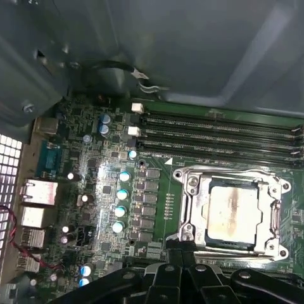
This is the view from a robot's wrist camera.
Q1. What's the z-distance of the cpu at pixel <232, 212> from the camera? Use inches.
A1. Roughly 8.0 inches.

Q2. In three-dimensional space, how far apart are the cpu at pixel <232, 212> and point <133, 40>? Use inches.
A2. Somewhere around 5.9 inches.

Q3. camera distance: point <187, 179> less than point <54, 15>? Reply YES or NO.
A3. NO

